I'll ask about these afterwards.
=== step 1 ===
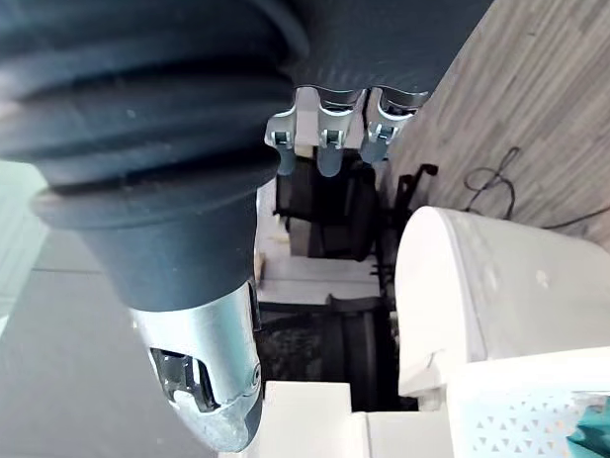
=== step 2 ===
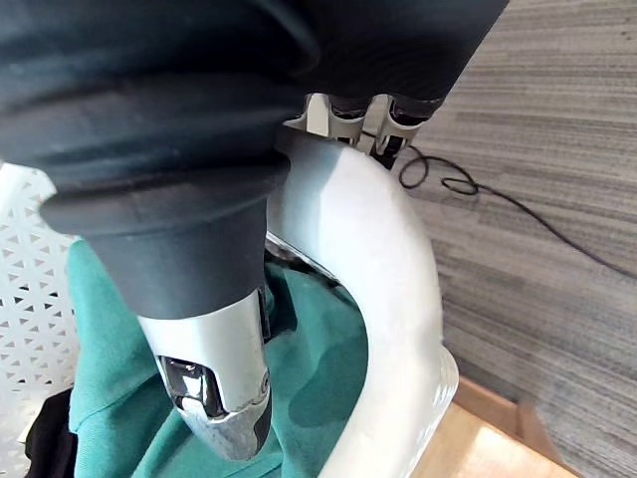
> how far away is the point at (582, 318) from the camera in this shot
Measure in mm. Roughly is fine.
480
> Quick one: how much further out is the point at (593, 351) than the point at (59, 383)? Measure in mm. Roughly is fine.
258
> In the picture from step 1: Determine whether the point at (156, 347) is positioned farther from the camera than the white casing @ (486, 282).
No
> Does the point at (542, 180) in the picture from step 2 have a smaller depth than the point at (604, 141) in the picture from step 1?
Yes
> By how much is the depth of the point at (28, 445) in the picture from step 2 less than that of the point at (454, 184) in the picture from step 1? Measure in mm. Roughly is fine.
1158
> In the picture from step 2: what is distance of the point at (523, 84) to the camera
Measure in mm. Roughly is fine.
675
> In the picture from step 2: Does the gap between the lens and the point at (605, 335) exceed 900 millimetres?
No
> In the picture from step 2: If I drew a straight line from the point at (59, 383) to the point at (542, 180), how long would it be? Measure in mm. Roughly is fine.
760
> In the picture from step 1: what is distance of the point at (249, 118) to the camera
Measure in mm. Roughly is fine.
55
